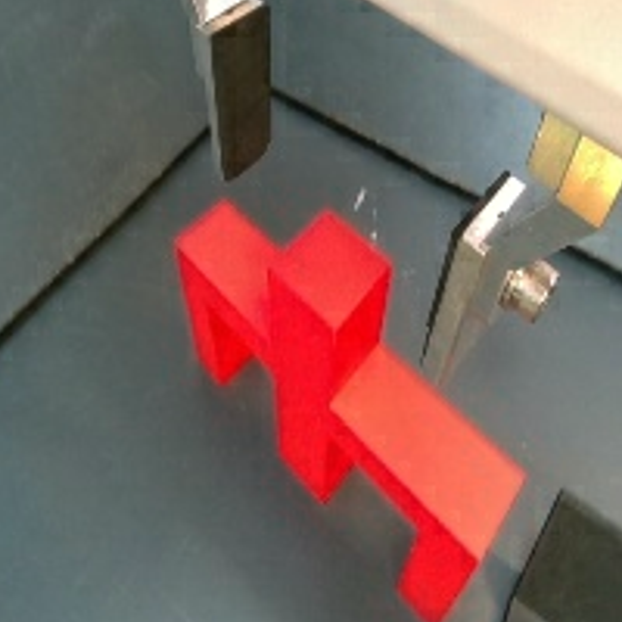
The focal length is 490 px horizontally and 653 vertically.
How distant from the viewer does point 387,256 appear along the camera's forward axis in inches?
12.18

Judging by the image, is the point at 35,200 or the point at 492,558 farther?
the point at 35,200

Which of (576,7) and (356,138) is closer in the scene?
(576,7)

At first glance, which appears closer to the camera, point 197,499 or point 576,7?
point 576,7

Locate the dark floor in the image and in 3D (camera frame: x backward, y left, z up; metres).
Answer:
(101, 424), at (-0.246, 0.108, -0.044)

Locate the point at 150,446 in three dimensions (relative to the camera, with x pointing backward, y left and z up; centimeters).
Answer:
(-24.1, 8.0, -5.1)

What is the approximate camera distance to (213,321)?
23.0 cm

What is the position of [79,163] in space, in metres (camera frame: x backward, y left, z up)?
(-0.298, 0.142, 0.068)

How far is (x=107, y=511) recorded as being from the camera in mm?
223

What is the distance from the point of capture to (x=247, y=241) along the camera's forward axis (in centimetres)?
21.6

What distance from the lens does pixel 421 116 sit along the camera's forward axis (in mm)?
332

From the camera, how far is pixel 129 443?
0.241 meters

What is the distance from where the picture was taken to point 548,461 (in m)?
0.242

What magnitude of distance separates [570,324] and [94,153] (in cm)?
29.8

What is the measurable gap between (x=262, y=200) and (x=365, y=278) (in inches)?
7.23

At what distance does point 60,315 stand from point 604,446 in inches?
11.87

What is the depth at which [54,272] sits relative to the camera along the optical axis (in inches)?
11.20

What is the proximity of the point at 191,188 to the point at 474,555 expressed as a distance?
259 mm
